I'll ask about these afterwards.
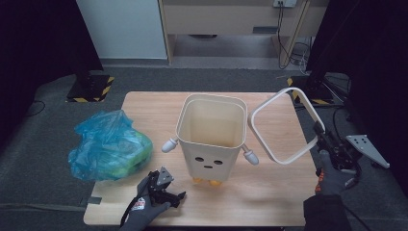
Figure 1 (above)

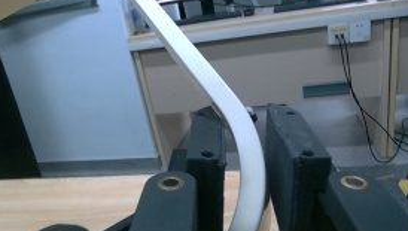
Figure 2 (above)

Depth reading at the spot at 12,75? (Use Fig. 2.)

About 1.79 metres.

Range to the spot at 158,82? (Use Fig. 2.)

Somewhere near 1.65 metres.

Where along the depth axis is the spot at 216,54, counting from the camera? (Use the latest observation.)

1.51 metres, roughly.

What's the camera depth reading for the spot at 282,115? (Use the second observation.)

Around 0.10 metres.

